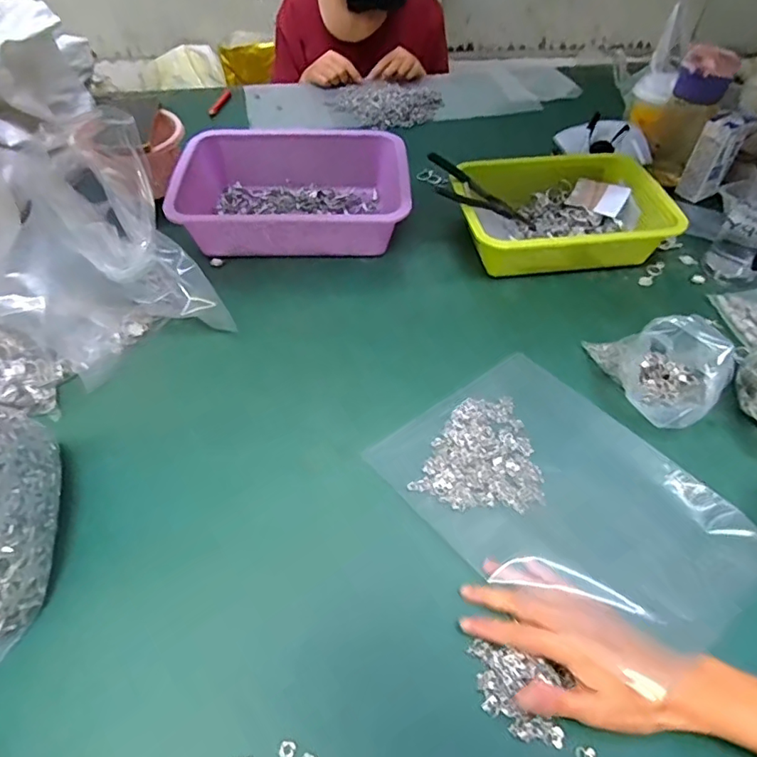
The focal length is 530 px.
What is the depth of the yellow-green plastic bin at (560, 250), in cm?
71.9
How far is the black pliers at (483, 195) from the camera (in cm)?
70.7
